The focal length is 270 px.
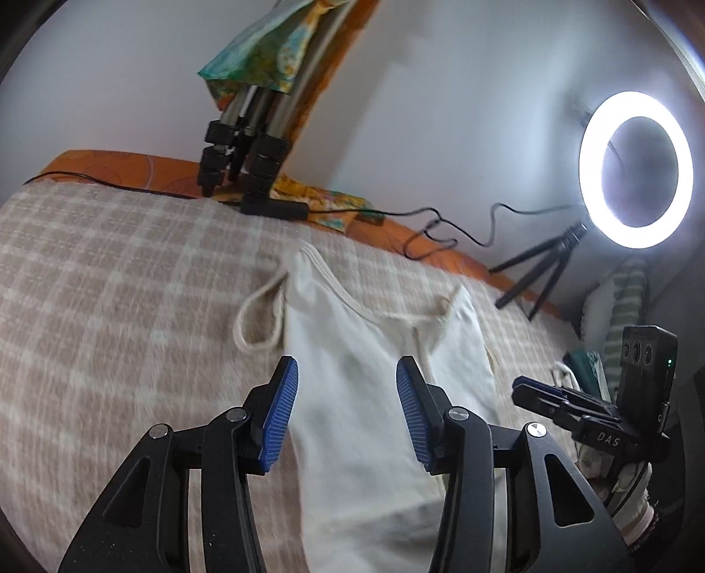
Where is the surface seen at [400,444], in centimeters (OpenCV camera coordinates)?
(3.7, 10.4, 16.3)

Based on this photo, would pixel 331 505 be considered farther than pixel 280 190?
No

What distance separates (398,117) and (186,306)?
0.28 metres

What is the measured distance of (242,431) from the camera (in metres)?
0.07

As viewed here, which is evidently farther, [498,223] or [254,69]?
[498,223]

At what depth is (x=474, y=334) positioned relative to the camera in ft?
0.87

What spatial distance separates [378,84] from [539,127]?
235mm

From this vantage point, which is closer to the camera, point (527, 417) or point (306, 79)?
point (306, 79)

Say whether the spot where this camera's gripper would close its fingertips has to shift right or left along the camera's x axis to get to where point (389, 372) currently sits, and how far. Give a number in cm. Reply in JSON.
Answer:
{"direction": "right", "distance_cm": 3.3}

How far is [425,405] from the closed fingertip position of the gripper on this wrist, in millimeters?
56

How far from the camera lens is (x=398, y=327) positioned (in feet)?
0.77

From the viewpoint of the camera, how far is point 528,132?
263 millimetres

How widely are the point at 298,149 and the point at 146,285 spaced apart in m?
0.22

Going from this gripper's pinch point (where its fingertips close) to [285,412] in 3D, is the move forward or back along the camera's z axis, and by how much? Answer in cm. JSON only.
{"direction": "back", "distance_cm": 4.1}

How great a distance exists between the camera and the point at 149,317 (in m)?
0.14

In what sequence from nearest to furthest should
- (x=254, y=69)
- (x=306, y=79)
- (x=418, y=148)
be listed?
1. (x=254, y=69)
2. (x=306, y=79)
3. (x=418, y=148)

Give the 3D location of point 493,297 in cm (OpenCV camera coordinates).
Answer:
(23.3, 0.9, 38.9)

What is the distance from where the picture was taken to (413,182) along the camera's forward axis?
0.33m

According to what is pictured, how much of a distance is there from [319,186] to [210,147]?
154mm

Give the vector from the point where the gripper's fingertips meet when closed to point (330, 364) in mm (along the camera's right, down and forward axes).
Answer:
(-11, 14, 50)

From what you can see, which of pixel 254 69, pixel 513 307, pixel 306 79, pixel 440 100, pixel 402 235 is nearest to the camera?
pixel 254 69

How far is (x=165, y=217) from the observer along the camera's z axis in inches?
7.47

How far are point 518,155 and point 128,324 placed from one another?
0.47m

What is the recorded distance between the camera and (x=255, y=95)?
175mm

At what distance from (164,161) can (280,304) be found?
0.23 meters

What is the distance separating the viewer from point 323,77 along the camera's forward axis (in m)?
0.18

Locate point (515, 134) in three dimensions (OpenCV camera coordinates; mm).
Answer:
(227, -213, 269)
